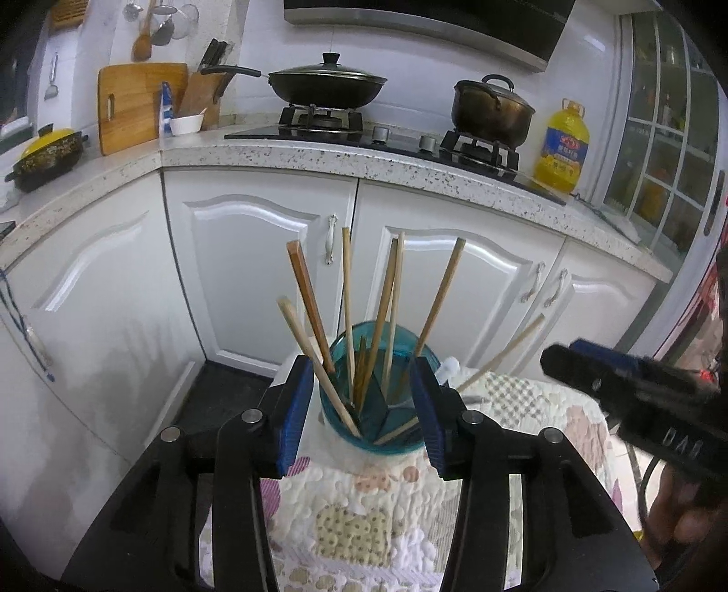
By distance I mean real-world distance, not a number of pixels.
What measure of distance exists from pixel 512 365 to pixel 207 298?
0.863 m

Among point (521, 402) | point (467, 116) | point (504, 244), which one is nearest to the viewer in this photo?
point (521, 402)

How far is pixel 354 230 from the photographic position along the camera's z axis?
51.7 cm

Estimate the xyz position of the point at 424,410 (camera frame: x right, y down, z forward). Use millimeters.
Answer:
(23, 40, 93)

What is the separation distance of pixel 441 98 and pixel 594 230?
680mm

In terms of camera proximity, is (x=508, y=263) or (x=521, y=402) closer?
(x=521, y=402)

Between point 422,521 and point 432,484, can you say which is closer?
point 422,521

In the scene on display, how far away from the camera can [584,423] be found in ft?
1.089

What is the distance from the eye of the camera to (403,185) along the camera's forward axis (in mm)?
431

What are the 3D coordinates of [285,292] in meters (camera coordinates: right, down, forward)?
(-0.172, -0.012, 0.627)

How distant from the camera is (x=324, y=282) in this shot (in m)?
0.596

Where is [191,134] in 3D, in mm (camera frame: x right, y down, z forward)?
(-477, -464, 589)

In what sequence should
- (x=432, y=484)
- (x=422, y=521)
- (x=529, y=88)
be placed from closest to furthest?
(x=422, y=521) < (x=432, y=484) < (x=529, y=88)

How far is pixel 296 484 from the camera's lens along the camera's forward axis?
0.250 m

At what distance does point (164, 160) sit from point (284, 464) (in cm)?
62.0

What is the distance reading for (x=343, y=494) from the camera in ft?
0.814

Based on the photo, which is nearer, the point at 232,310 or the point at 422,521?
the point at 422,521

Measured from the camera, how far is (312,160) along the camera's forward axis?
419 millimetres

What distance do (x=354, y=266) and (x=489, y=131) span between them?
471mm

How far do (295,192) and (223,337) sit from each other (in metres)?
0.520

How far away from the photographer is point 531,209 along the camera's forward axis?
1.363 ft

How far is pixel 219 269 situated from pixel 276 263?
6.39 inches

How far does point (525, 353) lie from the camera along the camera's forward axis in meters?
0.664
